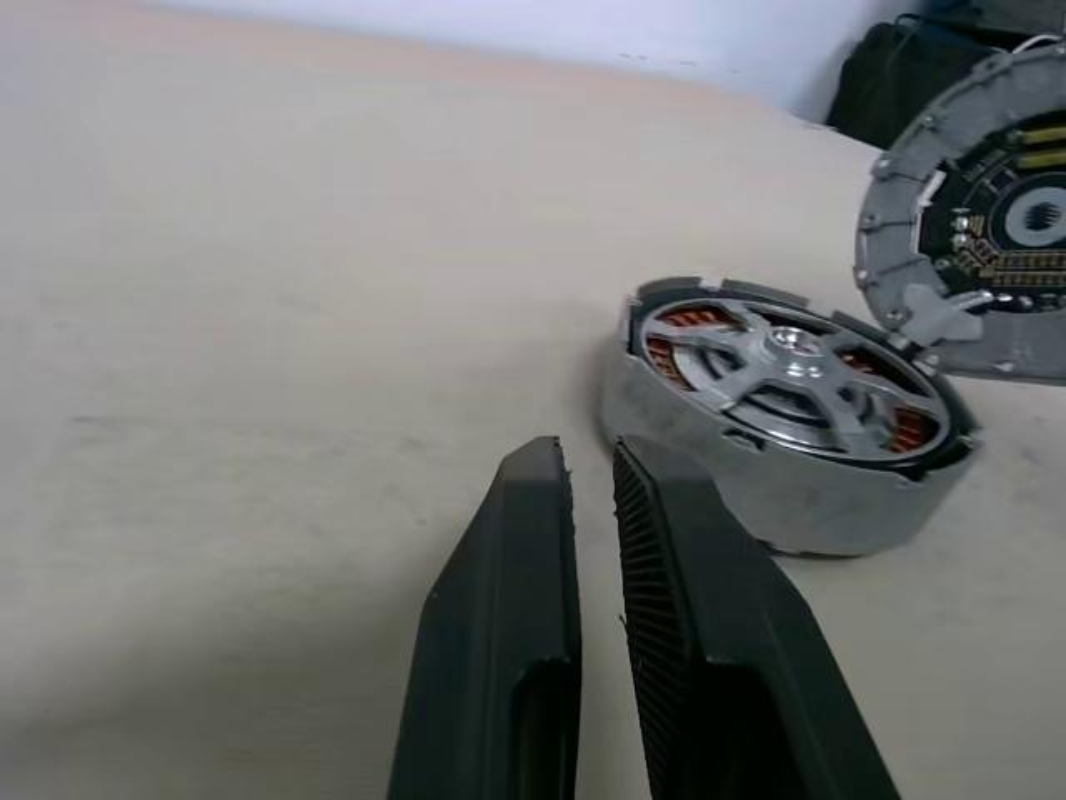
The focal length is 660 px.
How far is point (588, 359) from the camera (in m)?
0.198
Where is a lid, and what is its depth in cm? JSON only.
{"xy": [960, 245], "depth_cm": 16.6}
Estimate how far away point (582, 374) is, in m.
0.191
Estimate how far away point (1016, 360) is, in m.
0.160
